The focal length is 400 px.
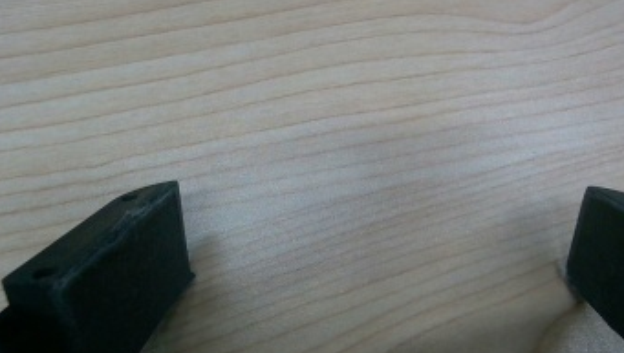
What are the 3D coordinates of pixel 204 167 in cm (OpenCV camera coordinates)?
(-3.5, -0.3, 13.2)

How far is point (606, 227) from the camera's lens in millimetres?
81

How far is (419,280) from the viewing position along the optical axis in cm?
11.8

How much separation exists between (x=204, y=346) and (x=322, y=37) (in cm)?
11.2

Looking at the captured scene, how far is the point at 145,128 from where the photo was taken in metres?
0.14

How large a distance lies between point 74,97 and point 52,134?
0.57 inches

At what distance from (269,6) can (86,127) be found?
3.09 inches

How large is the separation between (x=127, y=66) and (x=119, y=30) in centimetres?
1.7

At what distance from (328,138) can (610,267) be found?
87 millimetres

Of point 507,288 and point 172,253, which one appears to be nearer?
point 172,253

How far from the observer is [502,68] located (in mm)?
144

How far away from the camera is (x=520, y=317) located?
0.375ft

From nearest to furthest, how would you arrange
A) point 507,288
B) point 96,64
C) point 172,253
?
point 172,253 < point 507,288 < point 96,64

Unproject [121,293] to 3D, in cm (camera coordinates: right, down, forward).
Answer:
(-3.4, 2.1, 7.3)

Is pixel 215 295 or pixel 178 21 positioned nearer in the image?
pixel 215 295

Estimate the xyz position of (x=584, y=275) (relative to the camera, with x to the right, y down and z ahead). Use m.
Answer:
(0.065, 0.023, 0.089)

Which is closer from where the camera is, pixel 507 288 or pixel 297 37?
pixel 507 288

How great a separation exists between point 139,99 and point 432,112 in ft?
0.33

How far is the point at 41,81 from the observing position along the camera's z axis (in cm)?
14.4

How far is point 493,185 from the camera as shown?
12.8cm

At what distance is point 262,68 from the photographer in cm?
14.5

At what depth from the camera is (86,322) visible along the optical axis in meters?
0.07

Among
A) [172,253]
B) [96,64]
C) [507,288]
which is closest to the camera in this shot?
[172,253]
